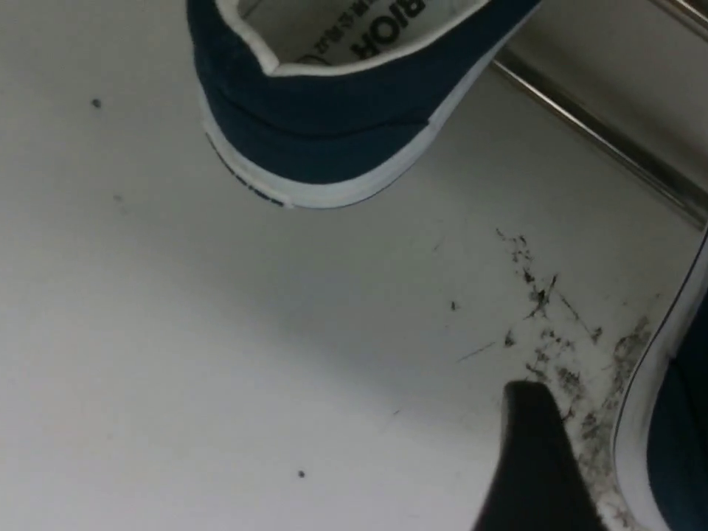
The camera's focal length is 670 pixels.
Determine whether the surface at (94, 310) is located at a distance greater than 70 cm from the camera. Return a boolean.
false
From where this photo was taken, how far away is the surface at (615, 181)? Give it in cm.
around 29.1 cm
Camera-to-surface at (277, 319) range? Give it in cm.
around 28.2 cm
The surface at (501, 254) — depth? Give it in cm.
around 28.5 cm
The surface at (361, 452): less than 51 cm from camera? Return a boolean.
true
